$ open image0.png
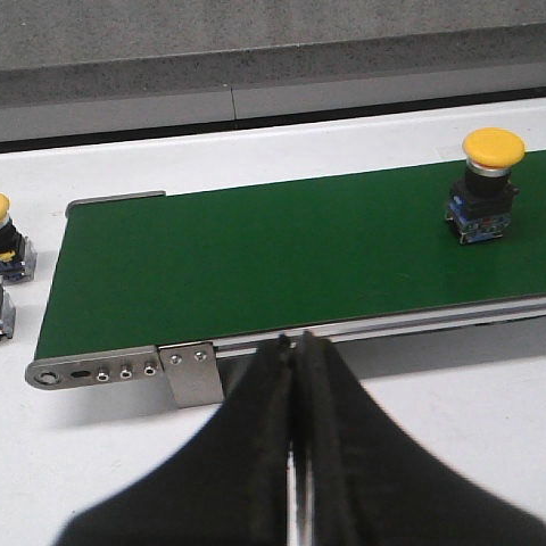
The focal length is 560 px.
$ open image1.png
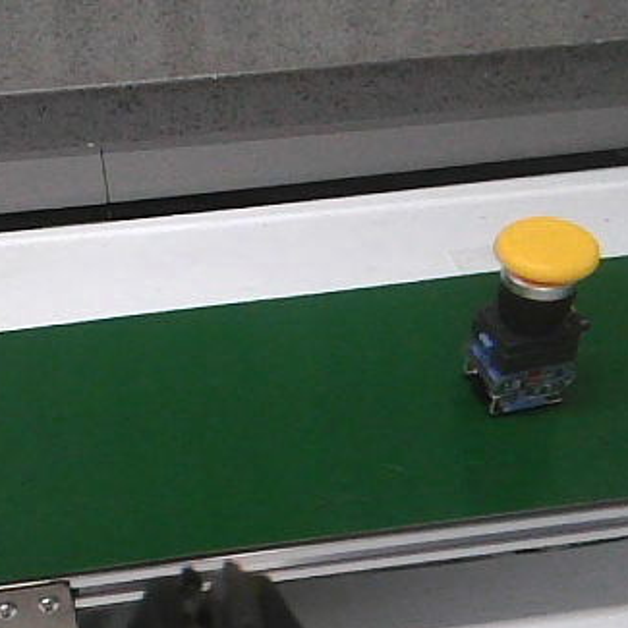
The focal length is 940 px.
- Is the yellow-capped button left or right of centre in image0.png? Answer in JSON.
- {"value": "right"}
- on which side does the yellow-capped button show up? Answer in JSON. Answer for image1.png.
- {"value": "right"}
